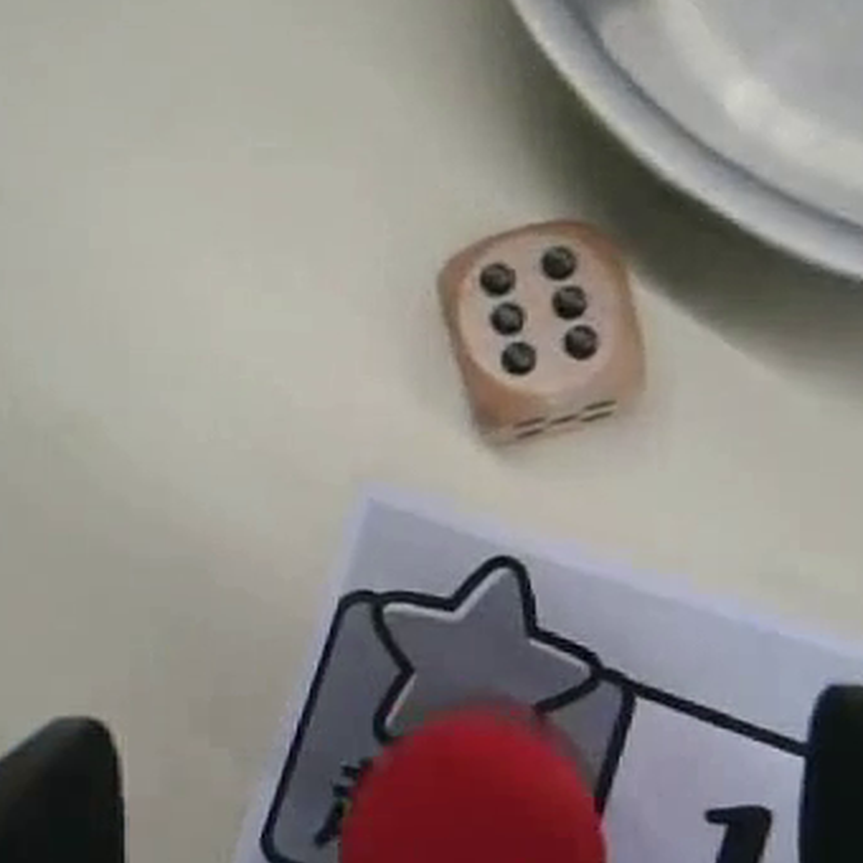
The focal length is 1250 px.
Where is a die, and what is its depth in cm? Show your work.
Pixel: (541, 313)
Edge pixels: (453, 351), (632, 306)
Span in pixels = sqrt((632 - 453)**2 + (351 - 306)**2) = 185 px
Physical span ~ 2.9 cm
Distance = focal length * physical span / span in pixels = 1250 * 2.9 / 185 = 19.6 cm
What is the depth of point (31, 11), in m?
0.24
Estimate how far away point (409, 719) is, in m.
0.22
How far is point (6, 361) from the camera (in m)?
0.23
